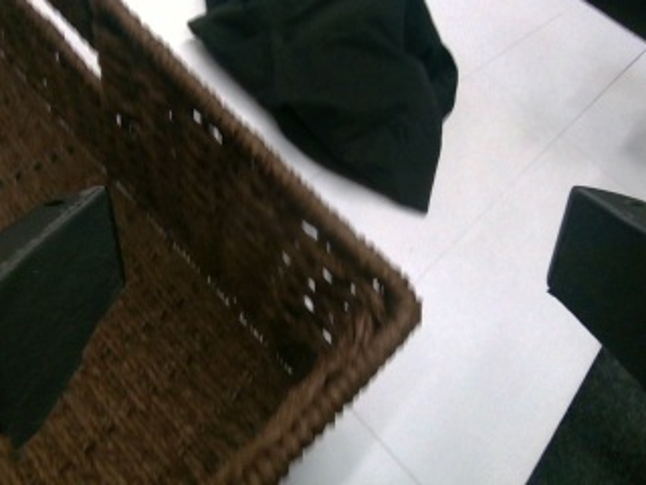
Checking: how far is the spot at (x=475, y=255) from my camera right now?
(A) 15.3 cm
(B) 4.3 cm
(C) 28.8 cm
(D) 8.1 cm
(C)
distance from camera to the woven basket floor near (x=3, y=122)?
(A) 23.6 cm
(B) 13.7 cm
(A)
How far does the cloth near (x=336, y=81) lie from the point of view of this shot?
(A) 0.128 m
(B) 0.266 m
(B)
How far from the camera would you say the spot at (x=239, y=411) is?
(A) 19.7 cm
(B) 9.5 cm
(A)
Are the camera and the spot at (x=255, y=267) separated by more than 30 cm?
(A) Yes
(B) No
(B)
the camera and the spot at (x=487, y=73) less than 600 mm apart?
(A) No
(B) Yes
(B)
